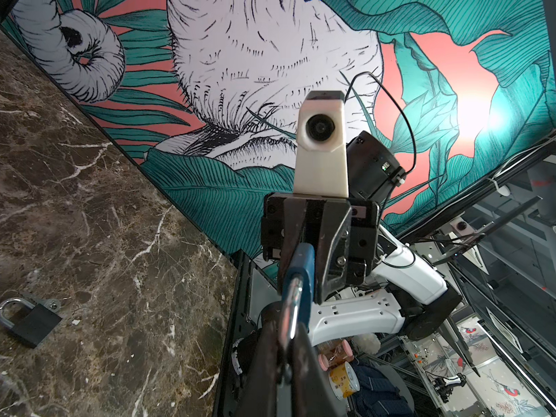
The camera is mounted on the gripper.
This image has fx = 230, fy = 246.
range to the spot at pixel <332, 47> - 52.8 centimetres
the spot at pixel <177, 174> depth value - 63.4 centimetres
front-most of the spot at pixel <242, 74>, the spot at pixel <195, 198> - The spot at pixel <242, 74>
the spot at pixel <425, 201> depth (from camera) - 70.1 centimetres
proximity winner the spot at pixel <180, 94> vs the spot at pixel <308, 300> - The spot at pixel <308, 300>
